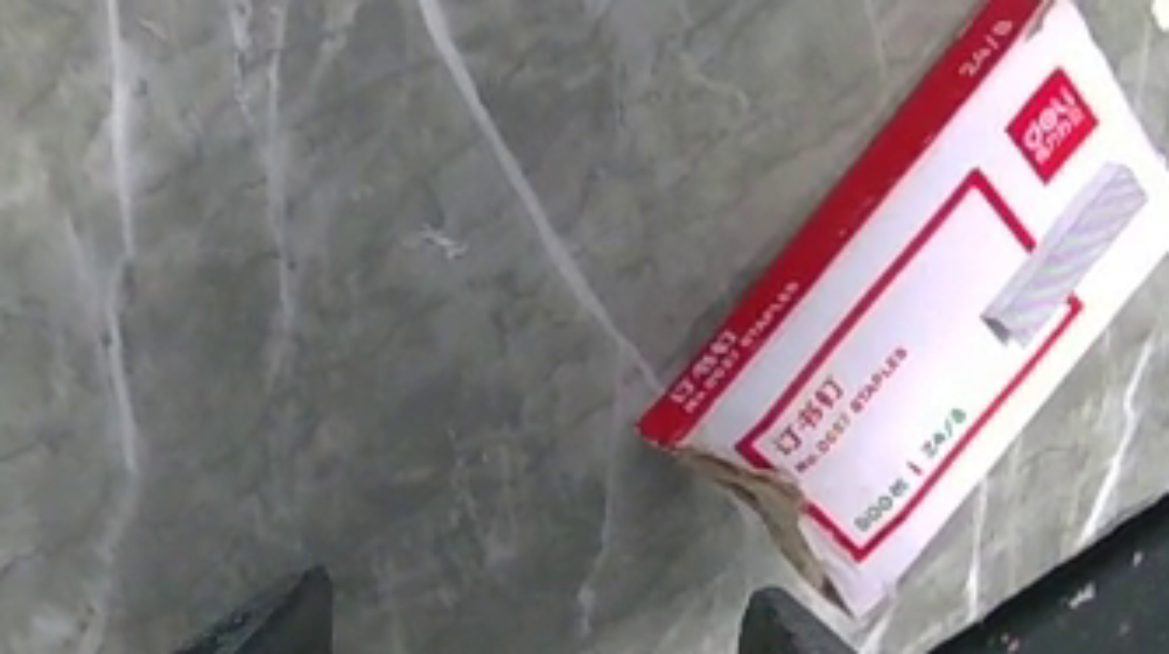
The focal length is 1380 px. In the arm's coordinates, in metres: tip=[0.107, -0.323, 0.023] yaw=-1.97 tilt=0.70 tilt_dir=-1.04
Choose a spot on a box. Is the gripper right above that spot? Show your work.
Box: at (1002, 215)
Going straight down, the gripper lands at: (483, 567)
Error right in the picture ≈ 0.060 m
Error up in the picture ≈ 0.040 m
Picture right, in the arm's axes = (cos(yaw), sin(yaw)) = (cos(-1.97), sin(-1.97)) = (-0.389, -0.921)
Picture up, in the arm's axes = (-sin(yaw), cos(yaw)) = (0.921, -0.389)
Move = error right × picture right + error up × picture up = 0.060 × (-0.389, -0.921) + 0.040 × (0.921, -0.389) = (0.014, -0.071) m
Target = tip + move = (0.107, -0.323) + (0.014, -0.071) = (0.121, -0.394) m
Distance to move = √(0.014² + (-0.071)²) = 0.072 m
Lined up (within 0.02 m)? 0.072 ≥ 0.02, so no
